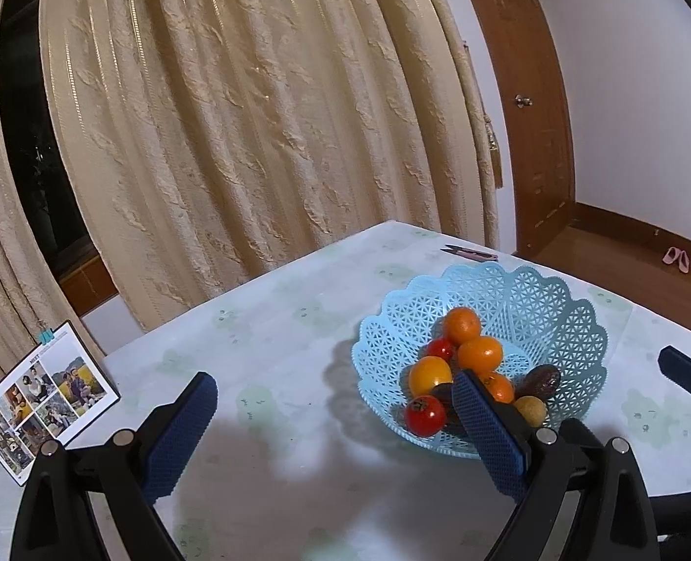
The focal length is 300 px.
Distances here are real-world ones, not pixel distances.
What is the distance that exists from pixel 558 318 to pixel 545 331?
18 millimetres

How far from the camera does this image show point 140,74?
1.278ft

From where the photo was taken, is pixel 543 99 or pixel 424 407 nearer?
pixel 424 407

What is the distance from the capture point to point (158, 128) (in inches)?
18.24

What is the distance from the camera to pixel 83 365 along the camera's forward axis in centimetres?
30.4

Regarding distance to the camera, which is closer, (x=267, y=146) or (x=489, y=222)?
(x=267, y=146)

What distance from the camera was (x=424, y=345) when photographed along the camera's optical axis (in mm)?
288

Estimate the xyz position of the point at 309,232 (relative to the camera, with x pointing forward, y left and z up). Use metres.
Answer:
(0.744, 0.089, 0.120)

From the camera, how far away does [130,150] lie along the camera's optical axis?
474 mm

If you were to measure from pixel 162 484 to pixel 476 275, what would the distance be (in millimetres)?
315

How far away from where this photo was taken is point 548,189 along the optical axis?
1531 mm

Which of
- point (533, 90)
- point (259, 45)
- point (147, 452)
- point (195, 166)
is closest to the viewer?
point (147, 452)

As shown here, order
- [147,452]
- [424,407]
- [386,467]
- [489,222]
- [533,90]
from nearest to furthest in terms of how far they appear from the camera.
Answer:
1. [147,452]
2. [424,407]
3. [386,467]
4. [489,222]
5. [533,90]

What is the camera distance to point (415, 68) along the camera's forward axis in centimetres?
73.5

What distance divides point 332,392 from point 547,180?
1907mm

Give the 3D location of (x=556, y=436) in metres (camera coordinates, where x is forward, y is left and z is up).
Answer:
(0.062, -0.061, -0.044)

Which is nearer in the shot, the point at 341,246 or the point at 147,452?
the point at 147,452

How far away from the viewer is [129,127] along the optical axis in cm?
44.3

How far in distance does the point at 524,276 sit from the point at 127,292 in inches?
28.55

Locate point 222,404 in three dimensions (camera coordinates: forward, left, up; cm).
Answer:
(29.6, 13.6, -13.7)

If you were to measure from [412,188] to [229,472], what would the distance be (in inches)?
33.31

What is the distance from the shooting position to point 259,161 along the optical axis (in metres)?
0.688

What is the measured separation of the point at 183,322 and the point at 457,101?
3.117ft
